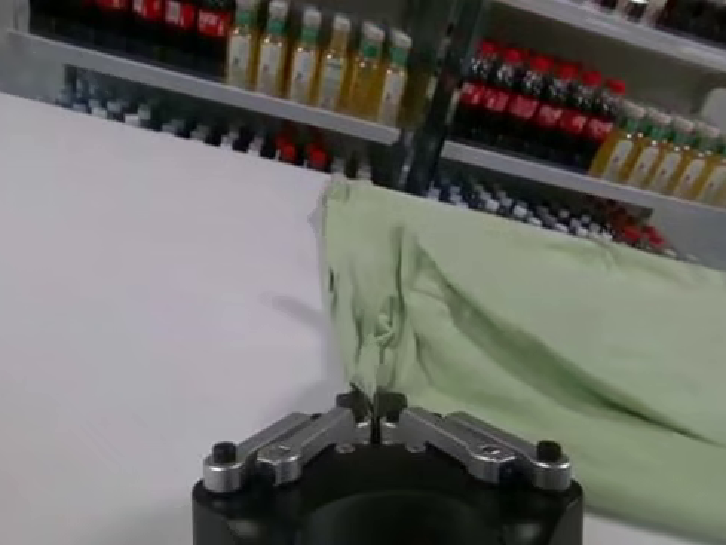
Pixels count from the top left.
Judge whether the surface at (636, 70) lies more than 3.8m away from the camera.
no

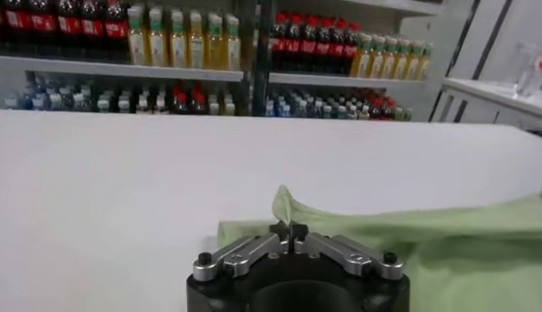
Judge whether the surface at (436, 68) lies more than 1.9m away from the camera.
no

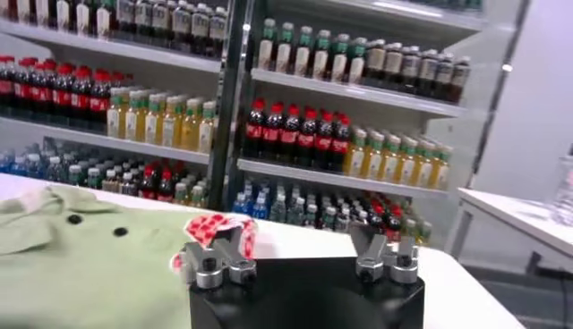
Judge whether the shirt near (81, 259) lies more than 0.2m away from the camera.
yes

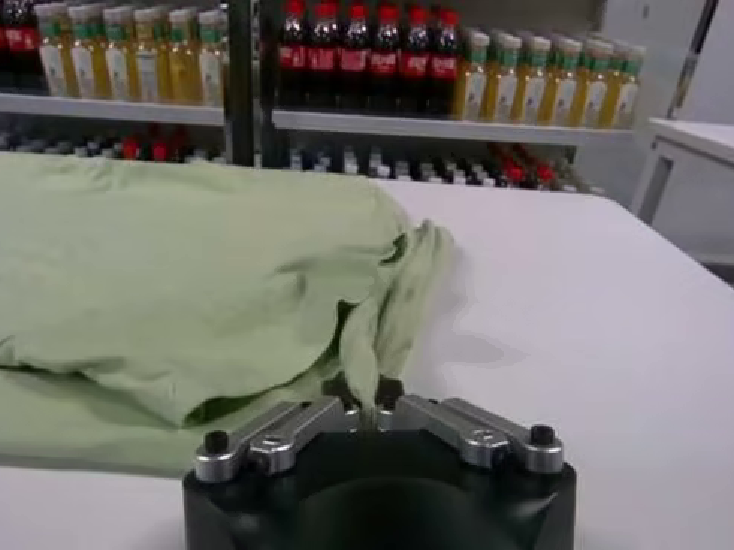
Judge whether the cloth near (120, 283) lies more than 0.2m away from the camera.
yes

